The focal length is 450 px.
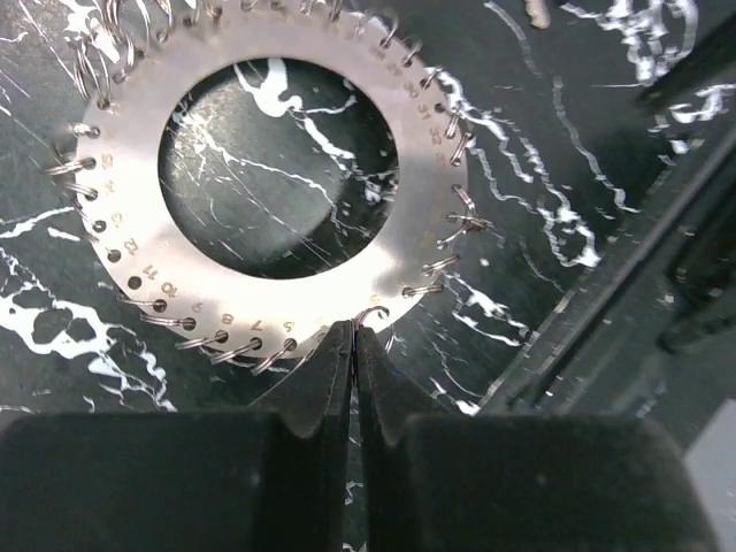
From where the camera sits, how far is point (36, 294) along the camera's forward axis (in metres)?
0.171

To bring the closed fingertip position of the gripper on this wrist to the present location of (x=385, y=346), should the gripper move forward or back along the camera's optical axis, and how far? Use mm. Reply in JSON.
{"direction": "back", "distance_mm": 32}

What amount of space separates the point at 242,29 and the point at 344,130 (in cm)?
5.6

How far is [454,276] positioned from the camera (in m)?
0.223

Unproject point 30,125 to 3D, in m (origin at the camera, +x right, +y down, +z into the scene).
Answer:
(-0.120, -0.056, 0.162)

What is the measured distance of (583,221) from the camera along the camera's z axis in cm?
24.1

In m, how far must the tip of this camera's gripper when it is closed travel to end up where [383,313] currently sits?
0.047

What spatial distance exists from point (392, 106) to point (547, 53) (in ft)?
0.296

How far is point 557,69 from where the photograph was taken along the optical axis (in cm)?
22.3

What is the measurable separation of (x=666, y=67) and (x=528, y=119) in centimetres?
9.4

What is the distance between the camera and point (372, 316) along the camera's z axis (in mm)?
191

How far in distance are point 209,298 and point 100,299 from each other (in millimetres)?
44

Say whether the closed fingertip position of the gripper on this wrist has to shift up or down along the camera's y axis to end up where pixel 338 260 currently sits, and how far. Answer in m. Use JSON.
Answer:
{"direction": "up", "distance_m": 0.027}

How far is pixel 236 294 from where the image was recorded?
0.181m

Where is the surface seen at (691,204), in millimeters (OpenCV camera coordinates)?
(198, -45, 265)

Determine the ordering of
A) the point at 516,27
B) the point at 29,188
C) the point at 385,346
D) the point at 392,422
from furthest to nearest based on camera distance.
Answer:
the point at 516,27 → the point at 29,188 → the point at 385,346 → the point at 392,422

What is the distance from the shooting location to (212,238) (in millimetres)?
186

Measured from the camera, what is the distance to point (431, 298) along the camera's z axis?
0.221m

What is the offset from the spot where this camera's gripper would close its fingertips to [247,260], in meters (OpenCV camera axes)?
(-0.046, -0.026, 0.042)

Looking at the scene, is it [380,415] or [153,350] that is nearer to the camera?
[380,415]

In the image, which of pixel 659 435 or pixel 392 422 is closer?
pixel 659 435

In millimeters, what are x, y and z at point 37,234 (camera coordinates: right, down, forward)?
(-122, -17, 168)

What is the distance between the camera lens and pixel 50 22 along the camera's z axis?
0.520ft

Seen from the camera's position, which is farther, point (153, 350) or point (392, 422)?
point (153, 350)

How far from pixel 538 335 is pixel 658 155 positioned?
12.2cm

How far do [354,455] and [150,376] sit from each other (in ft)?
0.335

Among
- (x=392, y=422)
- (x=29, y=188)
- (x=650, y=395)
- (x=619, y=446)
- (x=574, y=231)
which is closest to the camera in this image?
(x=619, y=446)
